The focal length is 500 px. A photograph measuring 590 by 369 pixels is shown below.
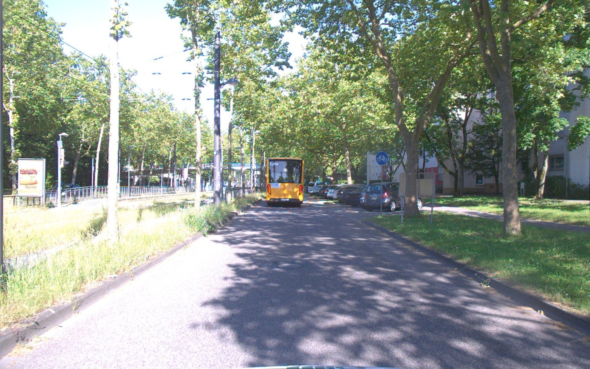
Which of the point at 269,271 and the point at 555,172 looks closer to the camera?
the point at 269,271

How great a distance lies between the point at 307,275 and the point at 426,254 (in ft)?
12.3

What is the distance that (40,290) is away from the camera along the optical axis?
553 cm

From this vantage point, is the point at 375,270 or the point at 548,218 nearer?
the point at 375,270

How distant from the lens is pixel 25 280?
5.74 metres

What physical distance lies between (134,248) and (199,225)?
5.22 meters

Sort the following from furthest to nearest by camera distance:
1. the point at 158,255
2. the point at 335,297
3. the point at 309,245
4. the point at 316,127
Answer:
the point at 316,127 → the point at 309,245 → the point at 158,255 → the point at 335,297

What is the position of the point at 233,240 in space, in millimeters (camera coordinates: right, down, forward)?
(-1733, 1471, 12882)

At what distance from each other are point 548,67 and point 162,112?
42.0 m

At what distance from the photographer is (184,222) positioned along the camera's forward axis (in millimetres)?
13008

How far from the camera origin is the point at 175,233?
11.9 metres

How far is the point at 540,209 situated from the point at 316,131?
35014 millimetres

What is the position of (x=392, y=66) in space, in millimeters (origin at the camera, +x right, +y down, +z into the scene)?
(3963, -4658, 21111)

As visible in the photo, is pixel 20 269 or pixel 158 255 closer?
pixel 20 269

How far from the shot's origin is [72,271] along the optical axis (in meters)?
6.44

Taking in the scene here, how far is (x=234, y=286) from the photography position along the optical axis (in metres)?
7.36

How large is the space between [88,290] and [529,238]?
9962mm

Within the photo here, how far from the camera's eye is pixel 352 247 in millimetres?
11826

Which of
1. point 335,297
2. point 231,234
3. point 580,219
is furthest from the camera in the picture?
point 580,219

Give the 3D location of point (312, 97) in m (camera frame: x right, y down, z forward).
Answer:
(1.09, -6.93, 42.69)

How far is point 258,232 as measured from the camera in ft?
49.9

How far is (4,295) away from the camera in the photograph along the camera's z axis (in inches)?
208

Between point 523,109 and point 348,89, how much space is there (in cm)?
1666
